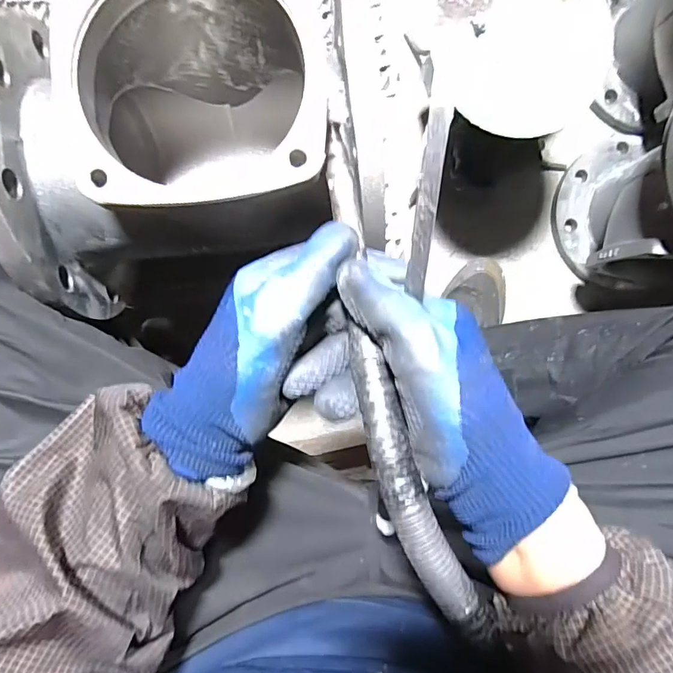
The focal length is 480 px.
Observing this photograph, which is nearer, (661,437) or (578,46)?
(661,437)

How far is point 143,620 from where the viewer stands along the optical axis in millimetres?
254

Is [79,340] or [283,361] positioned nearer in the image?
[283,361]

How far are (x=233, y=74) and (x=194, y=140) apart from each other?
0.247ft

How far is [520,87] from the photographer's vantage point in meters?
0.458

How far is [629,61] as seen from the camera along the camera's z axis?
25.76 inches

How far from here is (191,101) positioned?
1.322 feet

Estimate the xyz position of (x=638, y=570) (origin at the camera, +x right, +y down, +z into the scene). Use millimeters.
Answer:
(145, 113, 220)

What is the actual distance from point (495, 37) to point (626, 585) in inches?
17.87

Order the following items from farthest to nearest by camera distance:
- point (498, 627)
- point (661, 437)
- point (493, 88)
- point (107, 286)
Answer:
point (493, 88) → point (107, 286) → point (661, 437) → point (498, 627)

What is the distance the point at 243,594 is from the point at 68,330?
0.708 feet

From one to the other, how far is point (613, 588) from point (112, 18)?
1.368ft

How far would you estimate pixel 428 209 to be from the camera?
241 millimetres

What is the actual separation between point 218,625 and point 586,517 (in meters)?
0.239

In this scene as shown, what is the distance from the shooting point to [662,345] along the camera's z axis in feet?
1.155

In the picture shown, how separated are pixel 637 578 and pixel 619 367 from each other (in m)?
0.203

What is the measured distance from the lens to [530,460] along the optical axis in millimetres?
215

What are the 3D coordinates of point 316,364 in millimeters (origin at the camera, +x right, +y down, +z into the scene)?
(-11, 16, 261)

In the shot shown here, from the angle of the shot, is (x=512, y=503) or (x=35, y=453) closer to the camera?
(x=512, y=503)

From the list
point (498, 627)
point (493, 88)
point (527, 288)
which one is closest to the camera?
point (498, 627)

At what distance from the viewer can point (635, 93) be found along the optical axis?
662mm

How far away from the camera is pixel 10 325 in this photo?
302mm

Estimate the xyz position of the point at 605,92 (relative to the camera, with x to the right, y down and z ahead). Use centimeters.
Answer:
(37.8, -33.9, 68.0)
